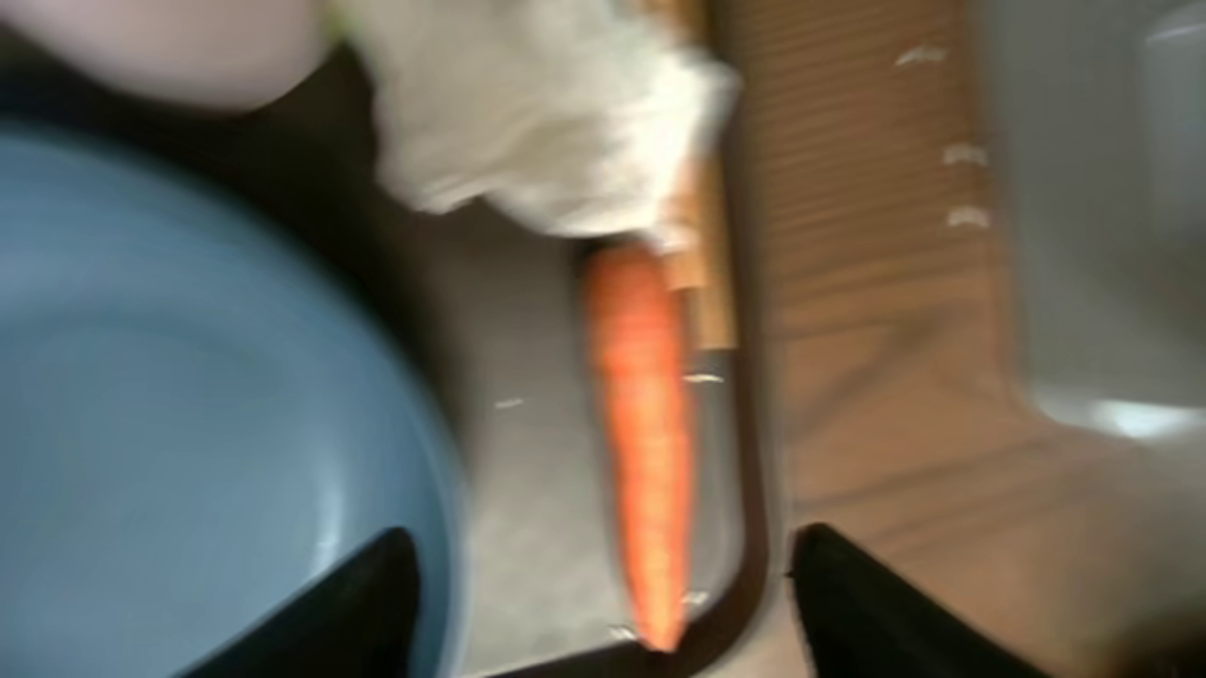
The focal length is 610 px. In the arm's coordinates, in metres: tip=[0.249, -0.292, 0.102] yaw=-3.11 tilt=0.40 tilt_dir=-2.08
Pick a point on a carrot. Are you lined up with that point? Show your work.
Carrot: pixel (630, 298)
Going straight down, the gripper lands at: (535, 404)
Gap right in the picture ≈ 0.025 m
Gap up in the picture ≈ 0.035 m
Picture right, in the arm's axes = (cos(yaw), sin(yaw)) = (cos(-3.11), sin(-3.11)) = (-1.000, -0.032)
Picture up, in the arm's axes = (-sin(yaw), cos(yaw)) = (0.032, -1.000)
Move = gap right * picture right + gap up * picture up = 0.025 * (-1.000, -0.032) + 0.035 * (0.032, -1.000) = (-0.024, -0.036) m
Target = tip + move = (0.249, -0.292) + (-0.024, -0.036) = (0.225, -0.328) m
Distance to move = sqrt((-0.024)^2 + (-0.036)^2) = 0.043 m
Lined up (within 0.02 m)? 0.043 >= 0.02, so no
